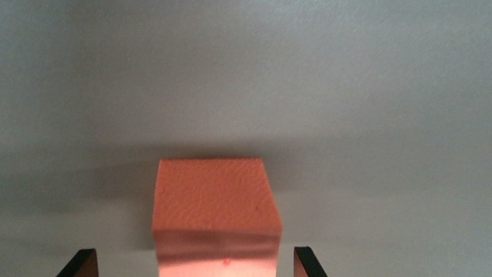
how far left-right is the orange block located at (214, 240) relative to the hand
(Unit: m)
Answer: 0.01 m to the right
